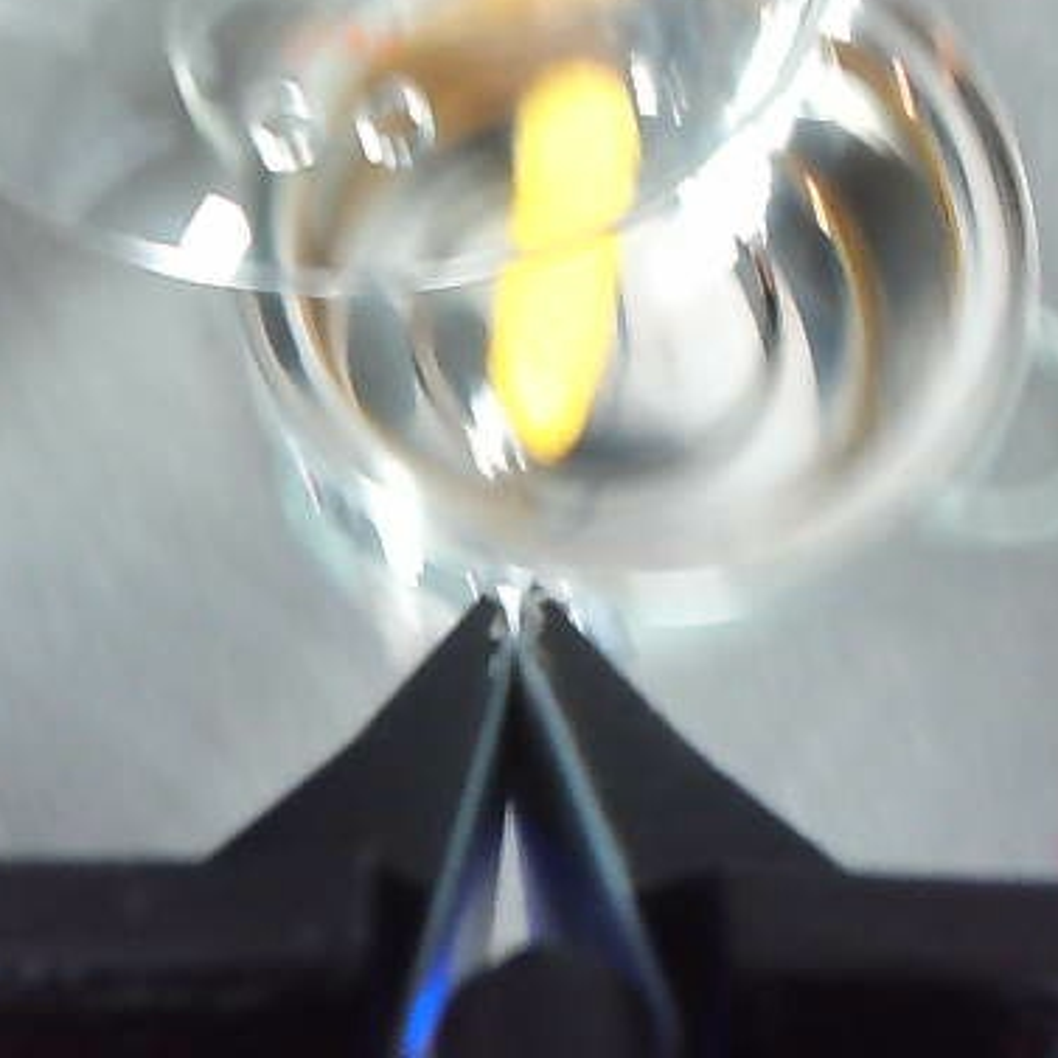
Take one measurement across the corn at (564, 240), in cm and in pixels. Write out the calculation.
True size ≈ 14.1 cm
Endpoints: (535, 462), (588, 59)
Size in pixels = √((588 − 535)² + (462 − 59)²) = 406 px
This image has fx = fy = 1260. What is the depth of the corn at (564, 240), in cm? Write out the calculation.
Depth = focal length × true size / size in pixels = 1260 × 14.1 / 406 = 43.8 cm
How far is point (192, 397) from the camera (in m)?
0.479
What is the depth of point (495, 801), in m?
0.107
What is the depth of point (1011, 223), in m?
0.369
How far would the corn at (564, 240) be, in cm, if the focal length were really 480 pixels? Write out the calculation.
Depth = focal length × true size / size in pixels = 480 × 14.1 / 406 = 16.7 cm
